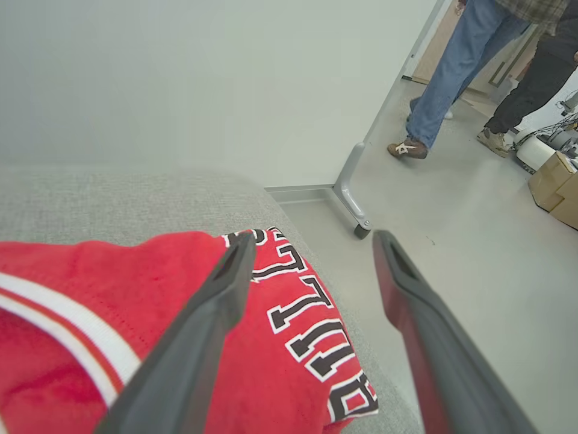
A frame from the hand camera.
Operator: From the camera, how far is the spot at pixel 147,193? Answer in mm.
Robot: 297 millimeters
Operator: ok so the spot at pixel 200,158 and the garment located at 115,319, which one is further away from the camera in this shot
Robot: the spot at pixel 200,158
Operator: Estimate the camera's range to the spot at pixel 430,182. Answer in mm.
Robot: 1373 millimeters
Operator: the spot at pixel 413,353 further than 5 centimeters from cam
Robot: yes
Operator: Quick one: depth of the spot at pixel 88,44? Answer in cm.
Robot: 44.9 centimeters
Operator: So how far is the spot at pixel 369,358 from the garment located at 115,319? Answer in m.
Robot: 0.184 meters
